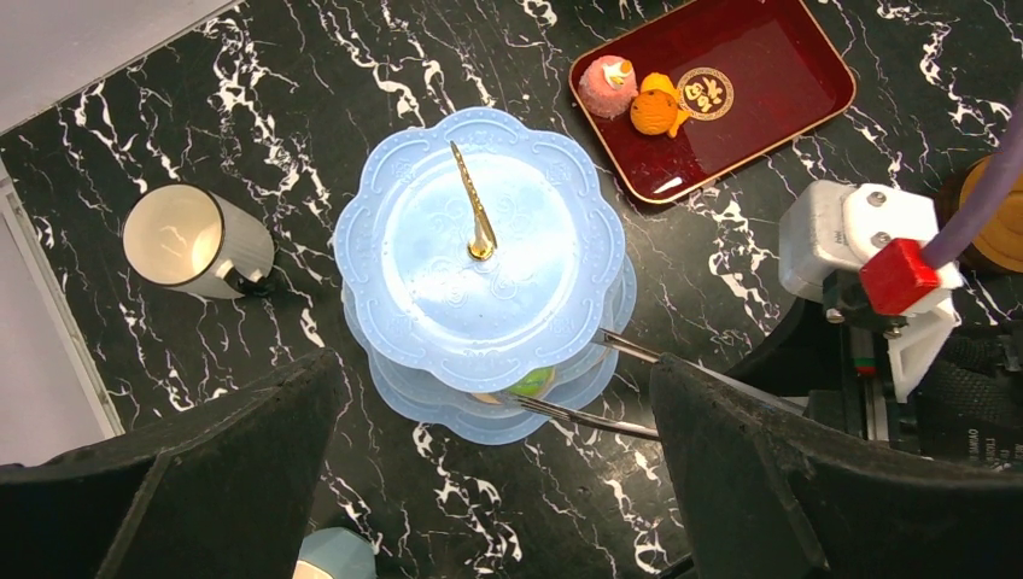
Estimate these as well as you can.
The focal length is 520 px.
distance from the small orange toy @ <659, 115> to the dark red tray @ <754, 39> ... 5.5 inches.
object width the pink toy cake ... 2.1 inches.
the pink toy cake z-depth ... 19.1 inches.
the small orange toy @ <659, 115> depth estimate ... 19.2 inches.
